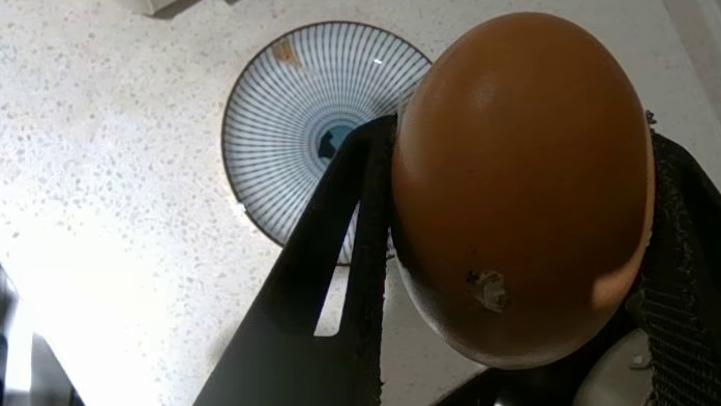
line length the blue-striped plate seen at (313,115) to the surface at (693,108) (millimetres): 334
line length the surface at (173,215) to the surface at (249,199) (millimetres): 51
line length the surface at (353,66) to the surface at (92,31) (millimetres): 173
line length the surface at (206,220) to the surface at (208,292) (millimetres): 49
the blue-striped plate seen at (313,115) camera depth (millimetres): 484
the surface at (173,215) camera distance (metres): 0.474
